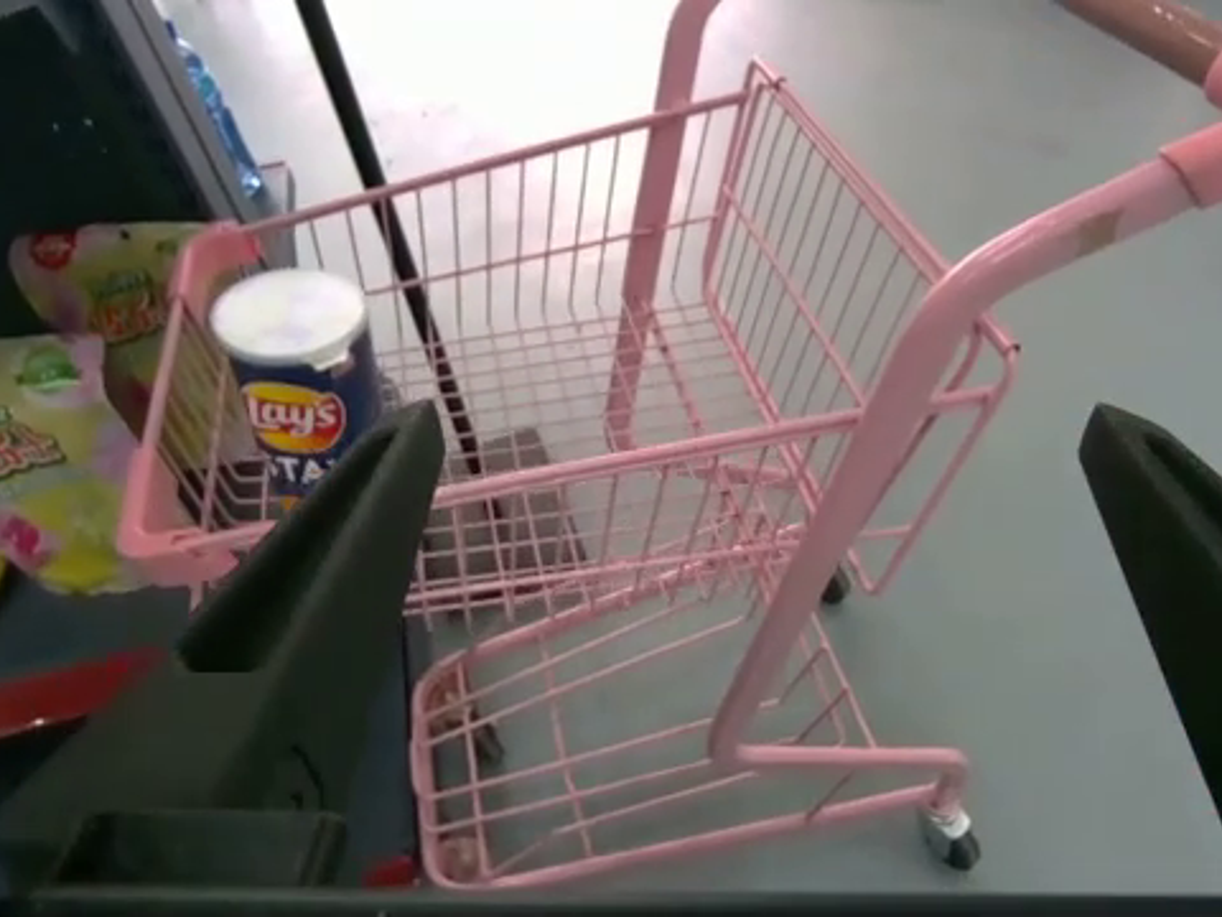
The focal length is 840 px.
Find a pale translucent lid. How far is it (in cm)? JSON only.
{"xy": [286, 317], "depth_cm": 39.3}
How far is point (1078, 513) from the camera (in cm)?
133.9
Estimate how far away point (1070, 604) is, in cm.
123.8
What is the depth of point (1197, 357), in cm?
159.4
